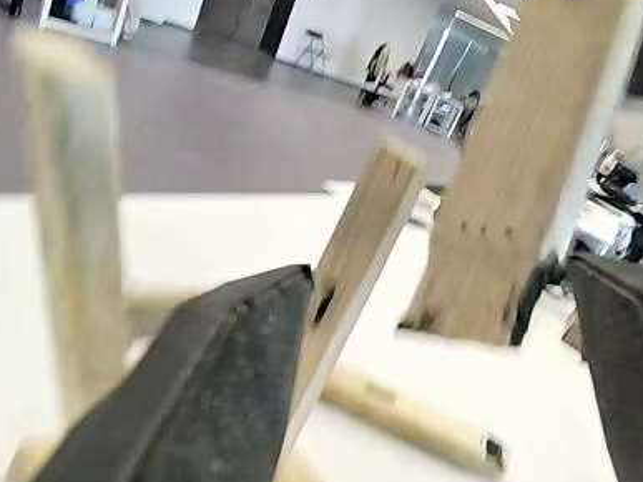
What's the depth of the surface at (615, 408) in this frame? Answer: Approximately 7 centimeters.
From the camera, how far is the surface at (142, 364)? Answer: About 7 centimeters from the camera.
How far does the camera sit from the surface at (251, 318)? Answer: About 8 centimeters.
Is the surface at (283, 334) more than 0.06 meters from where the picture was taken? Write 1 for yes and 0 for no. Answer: 1
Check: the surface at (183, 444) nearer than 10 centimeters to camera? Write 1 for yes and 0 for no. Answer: 1
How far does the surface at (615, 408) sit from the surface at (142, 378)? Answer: ~7 centimeters
